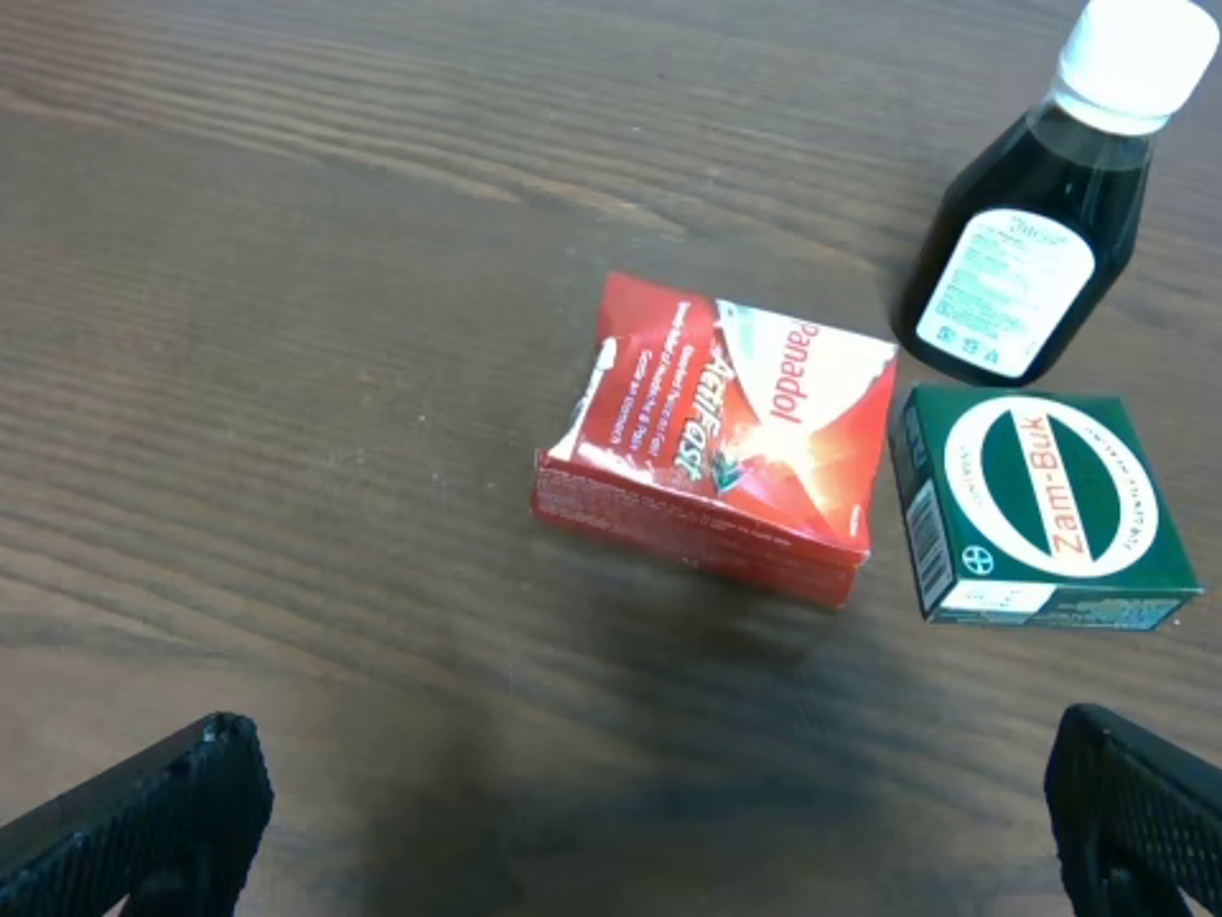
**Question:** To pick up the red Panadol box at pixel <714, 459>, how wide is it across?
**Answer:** Approx. 7.5 cm.

